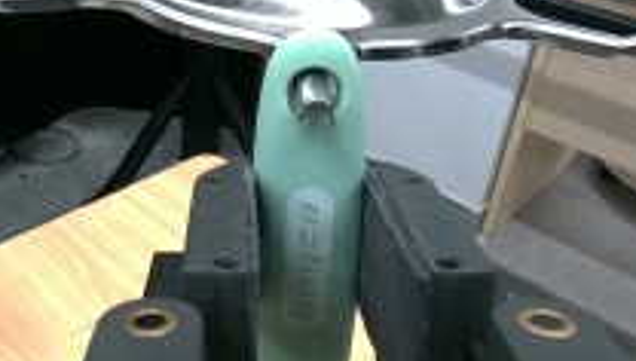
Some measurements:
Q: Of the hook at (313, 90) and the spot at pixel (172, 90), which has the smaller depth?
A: The hook at (313, 90)
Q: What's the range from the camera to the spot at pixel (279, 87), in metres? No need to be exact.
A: Approximately 0.09 m
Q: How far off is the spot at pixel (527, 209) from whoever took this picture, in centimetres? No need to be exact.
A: Approximately 191 cm
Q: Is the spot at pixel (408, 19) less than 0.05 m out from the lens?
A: No
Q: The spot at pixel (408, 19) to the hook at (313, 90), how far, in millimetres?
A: Approximately 32 mm
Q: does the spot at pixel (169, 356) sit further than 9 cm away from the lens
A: No
